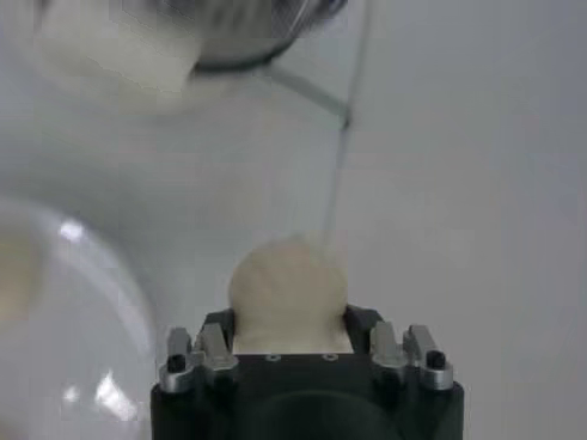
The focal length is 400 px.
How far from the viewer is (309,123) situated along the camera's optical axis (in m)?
0.504

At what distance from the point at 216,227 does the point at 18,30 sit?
25.0 centimetres

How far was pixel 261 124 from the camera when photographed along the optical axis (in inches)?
18.29

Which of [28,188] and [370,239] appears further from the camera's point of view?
[370,239]

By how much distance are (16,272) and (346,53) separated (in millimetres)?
464

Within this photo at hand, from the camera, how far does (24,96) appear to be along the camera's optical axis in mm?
327

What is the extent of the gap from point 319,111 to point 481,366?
1.274ft

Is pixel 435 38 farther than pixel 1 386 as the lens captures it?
Yes

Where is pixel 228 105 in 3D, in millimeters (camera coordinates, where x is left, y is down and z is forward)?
(73, -128, 441)

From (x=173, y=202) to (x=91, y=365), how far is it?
0.171m

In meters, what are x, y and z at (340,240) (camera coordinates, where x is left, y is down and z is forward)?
(-0.059, 0.027, 0.503)

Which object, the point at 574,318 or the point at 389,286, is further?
the point at 574,318

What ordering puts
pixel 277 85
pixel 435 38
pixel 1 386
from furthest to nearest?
pixel 435 38
pixel 277 85
pixel 1 386

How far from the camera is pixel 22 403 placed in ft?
1.033

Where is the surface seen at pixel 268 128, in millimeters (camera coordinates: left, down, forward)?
(30, -108, 470)

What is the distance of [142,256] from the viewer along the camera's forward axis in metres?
0.376

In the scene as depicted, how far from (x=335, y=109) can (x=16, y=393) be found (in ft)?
1.519

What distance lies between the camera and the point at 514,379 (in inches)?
20.85

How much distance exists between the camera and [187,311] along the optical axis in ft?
1.309

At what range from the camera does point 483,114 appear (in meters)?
0.554

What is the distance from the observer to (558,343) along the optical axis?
0.571m

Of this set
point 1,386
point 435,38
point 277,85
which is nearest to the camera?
point 1,386

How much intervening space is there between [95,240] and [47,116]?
117 millimetres
